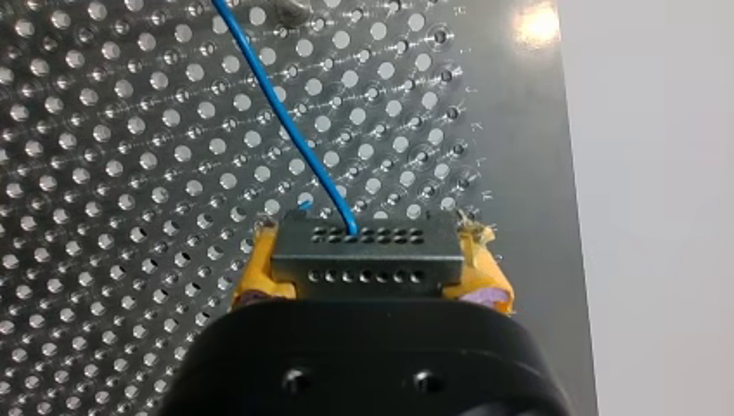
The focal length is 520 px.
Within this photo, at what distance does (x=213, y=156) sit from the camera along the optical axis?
0.292 meters

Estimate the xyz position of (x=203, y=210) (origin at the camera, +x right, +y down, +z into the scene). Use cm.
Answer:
(-9.4, -0.2, 30.1)

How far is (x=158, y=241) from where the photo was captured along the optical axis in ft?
1.009

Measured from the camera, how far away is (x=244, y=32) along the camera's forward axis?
27.3 cm

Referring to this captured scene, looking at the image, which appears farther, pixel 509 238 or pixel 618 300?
pixel 618 300

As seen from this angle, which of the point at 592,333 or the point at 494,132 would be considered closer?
the point at 494,132

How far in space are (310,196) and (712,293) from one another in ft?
0.854

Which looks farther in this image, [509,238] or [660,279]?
[660,279]

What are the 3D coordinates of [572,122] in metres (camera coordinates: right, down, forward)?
(0.118, -0.052, 0.296)

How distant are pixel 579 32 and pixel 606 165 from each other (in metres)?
0.078

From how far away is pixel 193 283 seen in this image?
1.041 ft

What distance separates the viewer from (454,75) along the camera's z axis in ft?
0.915

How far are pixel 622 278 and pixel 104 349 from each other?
32.8 centimetres

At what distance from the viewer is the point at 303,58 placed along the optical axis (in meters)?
0.277

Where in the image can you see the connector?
(364, 252)

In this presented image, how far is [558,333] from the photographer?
1.063ft

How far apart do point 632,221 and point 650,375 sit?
0.111 meters

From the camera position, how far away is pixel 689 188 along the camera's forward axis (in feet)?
1.015
